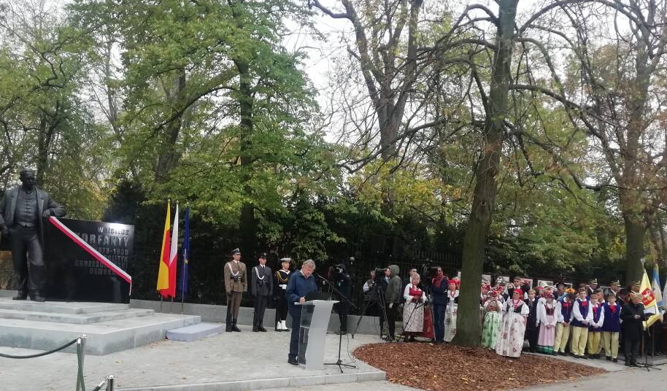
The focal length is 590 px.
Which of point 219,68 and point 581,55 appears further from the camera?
point 219,68

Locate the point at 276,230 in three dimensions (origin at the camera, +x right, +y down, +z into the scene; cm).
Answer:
(-170, 106, 1788)

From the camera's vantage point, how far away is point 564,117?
16001mm

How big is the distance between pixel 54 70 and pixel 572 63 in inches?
701

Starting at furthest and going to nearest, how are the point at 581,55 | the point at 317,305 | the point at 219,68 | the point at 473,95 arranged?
the point at 219,68, the point at 473,95, the point at 581,55, the point at 317,305

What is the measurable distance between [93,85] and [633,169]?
2107cm

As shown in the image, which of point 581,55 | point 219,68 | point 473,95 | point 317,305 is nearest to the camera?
point 317,305

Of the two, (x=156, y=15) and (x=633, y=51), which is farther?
(x=156, y=15)

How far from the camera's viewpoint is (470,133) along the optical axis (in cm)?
1442

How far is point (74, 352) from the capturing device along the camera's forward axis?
32.2 ft

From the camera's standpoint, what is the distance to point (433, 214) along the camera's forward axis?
2224 cm

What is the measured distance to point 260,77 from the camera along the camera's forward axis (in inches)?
711

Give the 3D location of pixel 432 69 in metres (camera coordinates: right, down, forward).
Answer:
(2.20, -2.80, 13.21)

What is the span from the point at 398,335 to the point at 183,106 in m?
10.0

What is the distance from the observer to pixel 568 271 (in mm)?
25056

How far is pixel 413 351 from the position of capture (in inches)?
514

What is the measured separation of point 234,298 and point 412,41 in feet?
24.8

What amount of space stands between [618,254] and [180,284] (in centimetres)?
2353

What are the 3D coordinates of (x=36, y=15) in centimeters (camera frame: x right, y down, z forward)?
(-1224, -740, 2459)

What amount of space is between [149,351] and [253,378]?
8.98 feet

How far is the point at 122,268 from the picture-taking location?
1374cm

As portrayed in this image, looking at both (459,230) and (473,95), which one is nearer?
(473,95)

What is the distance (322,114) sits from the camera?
1393cm
